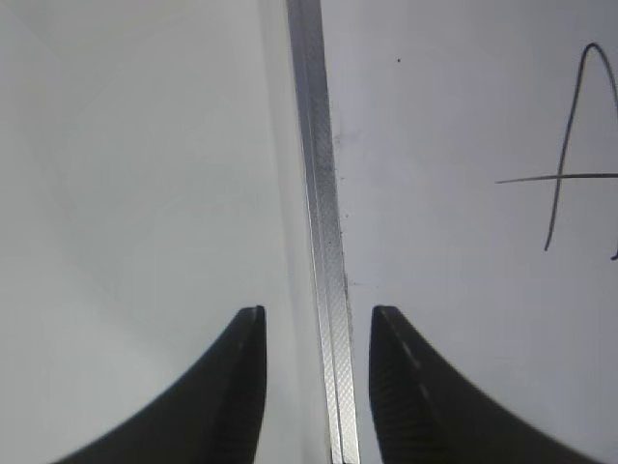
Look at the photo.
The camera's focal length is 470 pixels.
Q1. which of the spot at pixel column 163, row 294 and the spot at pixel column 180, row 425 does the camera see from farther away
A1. the spot at pixel column 163, row 294

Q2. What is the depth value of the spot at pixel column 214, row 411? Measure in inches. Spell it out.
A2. three inches

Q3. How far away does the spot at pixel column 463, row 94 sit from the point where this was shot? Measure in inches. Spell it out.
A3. eleven inches

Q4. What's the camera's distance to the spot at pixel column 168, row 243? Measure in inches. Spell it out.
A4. twelve inches

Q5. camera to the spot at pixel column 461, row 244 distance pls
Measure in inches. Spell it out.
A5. twelve inches

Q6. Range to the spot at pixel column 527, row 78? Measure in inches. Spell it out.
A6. eleven inches

